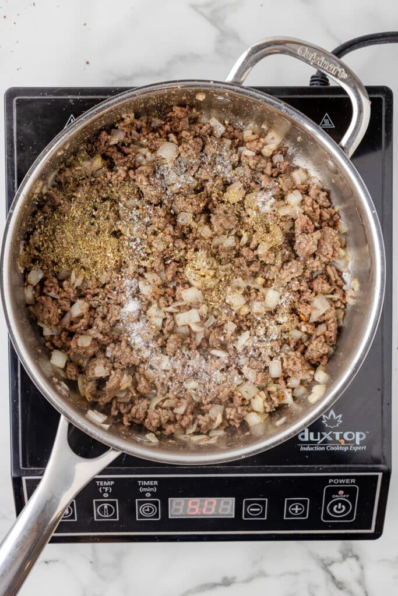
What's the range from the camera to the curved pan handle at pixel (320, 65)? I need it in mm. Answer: ~560 millimetres.
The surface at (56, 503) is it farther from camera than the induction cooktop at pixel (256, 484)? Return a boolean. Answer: False
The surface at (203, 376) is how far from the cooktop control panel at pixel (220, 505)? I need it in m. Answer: ~0.105 metres.
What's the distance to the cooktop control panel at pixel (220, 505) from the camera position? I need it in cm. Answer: ~63.0 centimetres.
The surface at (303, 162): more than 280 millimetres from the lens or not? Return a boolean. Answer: True
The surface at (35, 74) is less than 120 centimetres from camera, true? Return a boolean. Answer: True
